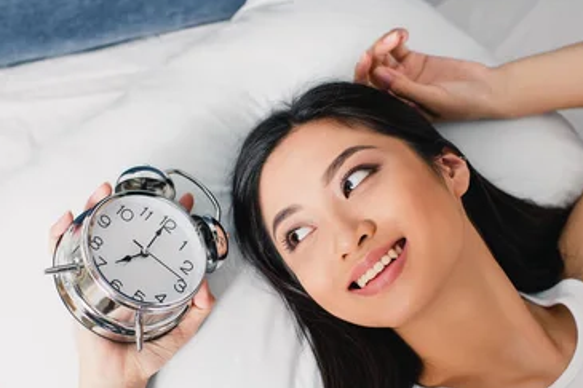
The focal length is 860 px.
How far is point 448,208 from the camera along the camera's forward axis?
0.96 meters

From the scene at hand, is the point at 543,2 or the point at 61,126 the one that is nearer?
the point at 61,126

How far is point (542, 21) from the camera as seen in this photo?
4.64 feet

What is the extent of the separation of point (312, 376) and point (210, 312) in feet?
0.47

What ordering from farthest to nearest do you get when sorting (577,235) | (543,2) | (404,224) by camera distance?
(543,2)
(577,235)
(404,224)

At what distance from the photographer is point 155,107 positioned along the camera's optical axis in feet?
3.50

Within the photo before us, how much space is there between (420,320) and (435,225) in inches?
5.8

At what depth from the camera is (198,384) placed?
0.94 metres

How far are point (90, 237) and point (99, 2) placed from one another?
507 mm

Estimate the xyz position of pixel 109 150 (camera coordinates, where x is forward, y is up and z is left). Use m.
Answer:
(1.03, 0.05, 0.22)

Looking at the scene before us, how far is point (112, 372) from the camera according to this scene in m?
0.90

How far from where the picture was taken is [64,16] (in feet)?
4.03

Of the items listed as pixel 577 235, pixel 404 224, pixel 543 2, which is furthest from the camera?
pixel 543 2

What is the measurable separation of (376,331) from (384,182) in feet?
0.72

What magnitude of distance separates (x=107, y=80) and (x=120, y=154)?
29 centimetres

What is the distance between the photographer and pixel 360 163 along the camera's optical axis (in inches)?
37.0

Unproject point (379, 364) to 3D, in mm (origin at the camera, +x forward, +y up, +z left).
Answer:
(1047, -208, -106)

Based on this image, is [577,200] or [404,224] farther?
[577,200]

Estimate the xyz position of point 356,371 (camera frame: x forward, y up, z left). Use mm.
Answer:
(1021, -210, -77)

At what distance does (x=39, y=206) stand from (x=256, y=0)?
465mm

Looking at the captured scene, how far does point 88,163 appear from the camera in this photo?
1.02 m

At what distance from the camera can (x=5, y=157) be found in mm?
1179

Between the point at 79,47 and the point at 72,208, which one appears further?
the point at 79,47
